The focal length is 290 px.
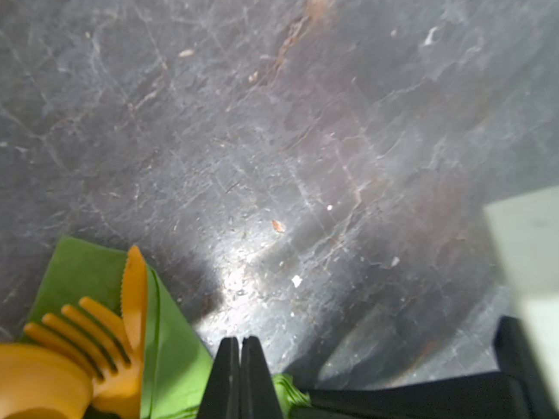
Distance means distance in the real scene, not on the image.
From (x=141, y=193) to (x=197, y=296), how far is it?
0.04 meters

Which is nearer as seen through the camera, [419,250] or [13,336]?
[13,336]

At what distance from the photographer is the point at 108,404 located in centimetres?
9.3

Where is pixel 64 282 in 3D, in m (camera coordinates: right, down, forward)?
(-0.069, 0.022, 0.086)

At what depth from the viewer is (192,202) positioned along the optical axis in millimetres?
101

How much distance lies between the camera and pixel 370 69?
12.2 cm

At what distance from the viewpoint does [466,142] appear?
15.5 centimetres

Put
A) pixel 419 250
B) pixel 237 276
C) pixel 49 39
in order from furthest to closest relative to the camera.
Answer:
pixel 419 250 > pixel 237 276 > pixel 49 39

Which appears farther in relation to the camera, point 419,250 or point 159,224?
point 419,250

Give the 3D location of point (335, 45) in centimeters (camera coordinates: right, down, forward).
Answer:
(2.1, -5.9, 11.3)

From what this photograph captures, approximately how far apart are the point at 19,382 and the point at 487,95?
0.21 metres

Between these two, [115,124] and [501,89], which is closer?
[115,124]

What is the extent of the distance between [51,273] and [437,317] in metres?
0.18

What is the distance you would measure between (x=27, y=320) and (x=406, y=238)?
156mm

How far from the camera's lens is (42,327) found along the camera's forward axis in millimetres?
83

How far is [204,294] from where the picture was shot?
0.11 meters

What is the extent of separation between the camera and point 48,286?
84mm

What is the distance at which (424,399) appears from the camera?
4.53 inches

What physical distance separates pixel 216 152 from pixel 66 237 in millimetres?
56

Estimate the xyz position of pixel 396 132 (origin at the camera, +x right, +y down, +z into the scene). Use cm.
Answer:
(5.0, -3.2, 13.5)

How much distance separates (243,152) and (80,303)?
71 millimetres

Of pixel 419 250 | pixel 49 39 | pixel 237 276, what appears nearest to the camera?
pixel 49 39

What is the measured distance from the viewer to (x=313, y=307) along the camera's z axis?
13.4cm
